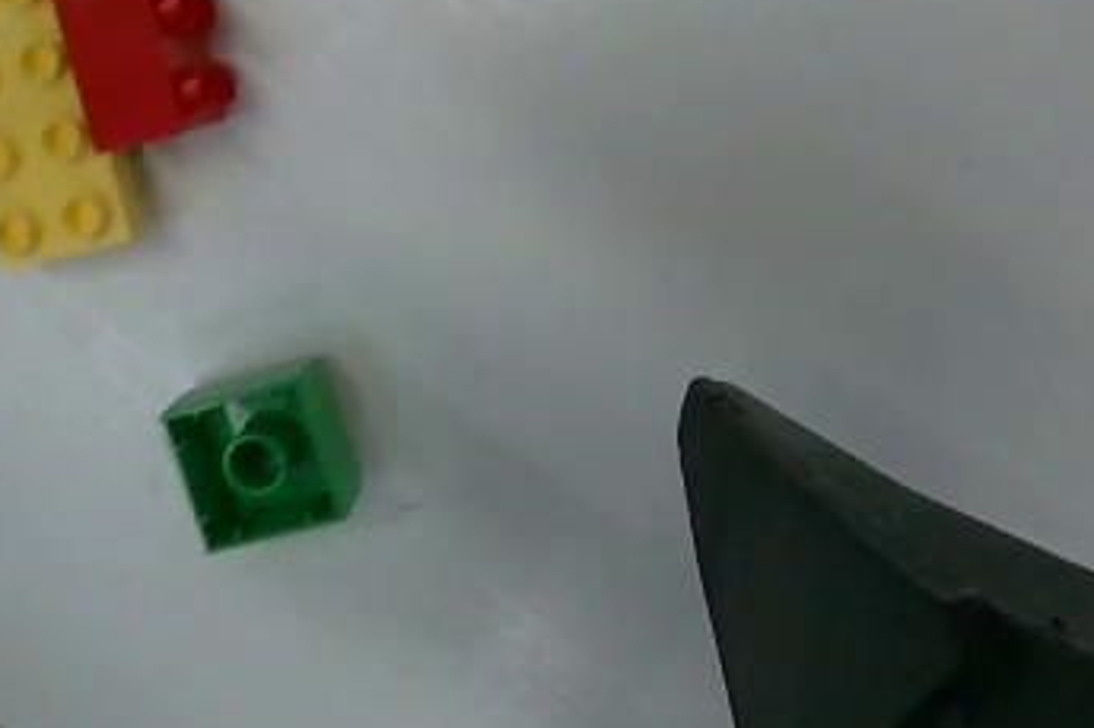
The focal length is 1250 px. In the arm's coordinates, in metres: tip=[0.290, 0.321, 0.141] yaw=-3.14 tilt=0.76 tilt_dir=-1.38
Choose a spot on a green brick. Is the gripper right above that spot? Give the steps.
Green brick: at (262, 456)
Spot straight below the gripper: (448, 268)
Gap right in the picture ≈ -0.037 m
Gap up in the picture ≈ -0.039 m
Picture right, in the arm's axes = (cos(yaw), sin(yaw)) = (cos(-3.14), sin(-3.14)) = (-1.000, -0.002)
Picture up, in the arm's axes = (-sin(yaw), cos(yaw)) = (0.002, -1.000)
Move = gap right · picture right + gap up · picture up = -0.037 · (-1.000, -0.002) + (-0.039) · (0.002, -1.000) = (0.037, 0.039) m
Target = tip + move = (0.290, 0.321) + (0.037, 0.039) = (0.327, 0.360) m
Length of the move = √(0.037² + 0.039²) = 0.054 m
Lined up (within 0.02 m)? 0.054 ≥ 0.02, so no
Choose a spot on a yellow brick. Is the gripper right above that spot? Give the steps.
Yellow brick: at (4, 20)
Spot straight below the gripper: (448, 268)
Gap right in the picture ≈ -0.088 m
Gap up in the picture ≈ 0.051 m
Picture right, in the arm's axes = (cos(yaw), sin(yaw)) = (cos(-3.14), sin(-3.14)) = (-1.000, -0.002)
Picture up, in the arm's axes = (-sin(yaw), cos(yaw)) = (0.002, -1.000)
Move = gap right · picture right + gap up · picture up = -0.088 · (-1.000, -0.002) + 0.051 · (0.002, -1.000) = (0.088, -0.051) m
Target = tip + move = (0.290, 0.321) + (0.088, -0.051) = (0.378, 0.270) m
Length of the move = √(0.088² + (-0.051)²) = 0.102 m
Lined up (within 0.02 m)? 0.102 ≥ 0.02, so no
